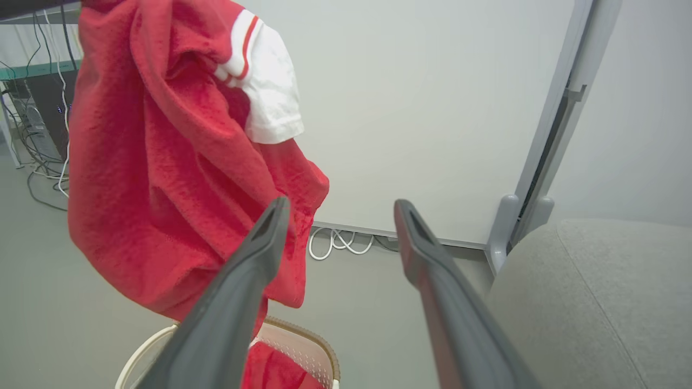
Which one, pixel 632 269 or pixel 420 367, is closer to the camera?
pixel 632 269

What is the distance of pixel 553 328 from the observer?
11.18 inches

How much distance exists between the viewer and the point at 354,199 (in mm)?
745

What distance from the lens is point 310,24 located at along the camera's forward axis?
1.836ft

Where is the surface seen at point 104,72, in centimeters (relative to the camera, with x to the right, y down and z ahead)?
(-12.5, -6.3, 13.2)

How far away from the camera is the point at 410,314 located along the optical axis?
2.061 ft

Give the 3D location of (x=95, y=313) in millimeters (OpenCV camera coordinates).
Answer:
(-606, 296, 616)

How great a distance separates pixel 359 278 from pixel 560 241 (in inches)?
18.93

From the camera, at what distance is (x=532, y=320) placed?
1.063 feet

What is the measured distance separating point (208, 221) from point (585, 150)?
74.0 cm

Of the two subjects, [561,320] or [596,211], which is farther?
[596,211]

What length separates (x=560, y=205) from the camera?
24.84 inches

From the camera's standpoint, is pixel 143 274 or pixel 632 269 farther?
pixel 632 269

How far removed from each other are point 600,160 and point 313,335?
0.70 metres

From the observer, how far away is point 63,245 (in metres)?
0.83

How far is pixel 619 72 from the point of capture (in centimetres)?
47.7

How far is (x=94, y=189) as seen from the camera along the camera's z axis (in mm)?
150

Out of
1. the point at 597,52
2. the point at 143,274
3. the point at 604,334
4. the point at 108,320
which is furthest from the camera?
the point at 108,320

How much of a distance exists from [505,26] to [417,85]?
19.0cm

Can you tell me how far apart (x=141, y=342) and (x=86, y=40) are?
667mm

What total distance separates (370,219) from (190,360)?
726 mm

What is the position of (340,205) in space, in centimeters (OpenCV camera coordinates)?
(-0.9, 3.6, 76.6)

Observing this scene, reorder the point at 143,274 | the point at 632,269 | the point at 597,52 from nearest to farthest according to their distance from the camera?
the point at 143,274 → the point at 632,269 → the point at 597,52
